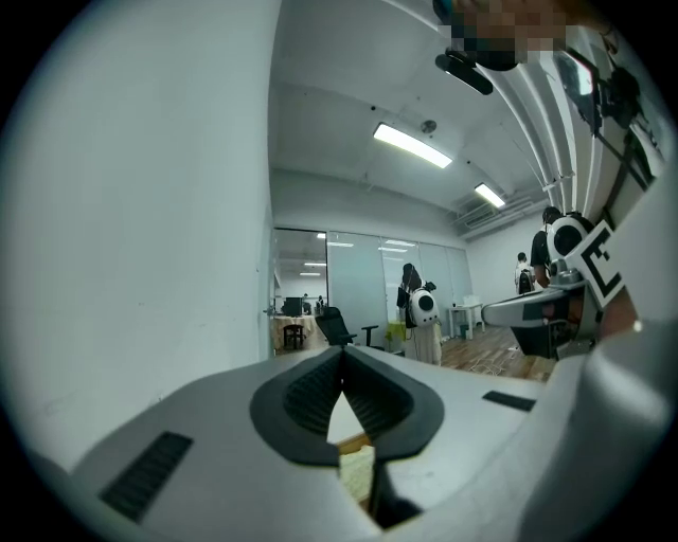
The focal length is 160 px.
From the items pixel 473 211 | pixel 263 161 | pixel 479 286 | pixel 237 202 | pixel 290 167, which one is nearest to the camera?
pixel 237 202

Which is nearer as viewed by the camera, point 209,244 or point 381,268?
point 209,244

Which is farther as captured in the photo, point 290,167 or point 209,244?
point 290,167

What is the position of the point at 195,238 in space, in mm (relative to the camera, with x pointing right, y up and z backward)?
(-436, 96, -380)

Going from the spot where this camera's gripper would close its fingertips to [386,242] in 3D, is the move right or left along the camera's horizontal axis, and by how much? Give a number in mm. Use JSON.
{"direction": "right", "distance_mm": 930}

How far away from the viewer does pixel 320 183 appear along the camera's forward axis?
280.8 cm

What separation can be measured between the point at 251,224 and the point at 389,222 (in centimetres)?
277.1

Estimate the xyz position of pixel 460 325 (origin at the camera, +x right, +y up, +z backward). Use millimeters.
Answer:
(2871, -1315, -3104)

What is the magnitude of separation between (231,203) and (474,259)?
569.7 cm

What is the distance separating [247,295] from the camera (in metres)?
1.08

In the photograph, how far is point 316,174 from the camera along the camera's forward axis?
2.82 meters

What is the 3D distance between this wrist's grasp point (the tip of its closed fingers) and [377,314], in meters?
2.72

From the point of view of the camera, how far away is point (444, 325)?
3243 mm

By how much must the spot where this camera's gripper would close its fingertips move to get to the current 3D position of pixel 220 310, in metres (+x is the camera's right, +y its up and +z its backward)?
(-0.519, -0.123, -0.472)

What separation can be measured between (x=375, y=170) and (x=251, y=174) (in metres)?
2.30

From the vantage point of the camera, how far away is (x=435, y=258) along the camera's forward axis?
11.523ft

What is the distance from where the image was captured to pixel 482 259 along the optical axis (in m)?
3.72

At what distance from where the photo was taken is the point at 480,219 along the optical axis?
131.58 inches

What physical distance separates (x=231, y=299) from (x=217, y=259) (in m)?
0.27

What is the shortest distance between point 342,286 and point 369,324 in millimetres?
790

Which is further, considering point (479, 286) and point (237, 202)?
point (479, 286)

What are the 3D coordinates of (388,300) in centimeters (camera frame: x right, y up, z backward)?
(89.3, -54.5, -277.6)

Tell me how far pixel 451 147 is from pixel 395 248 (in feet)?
6.87

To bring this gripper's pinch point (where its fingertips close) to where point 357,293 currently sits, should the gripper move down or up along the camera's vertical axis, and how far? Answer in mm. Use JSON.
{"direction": "down", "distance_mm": 346}

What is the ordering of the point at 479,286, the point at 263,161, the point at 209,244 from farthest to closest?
the point at 479,286 > the point at 263,161 > the point at 209,244

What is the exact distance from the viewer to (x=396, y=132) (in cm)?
132.8

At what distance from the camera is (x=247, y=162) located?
2.556 ft
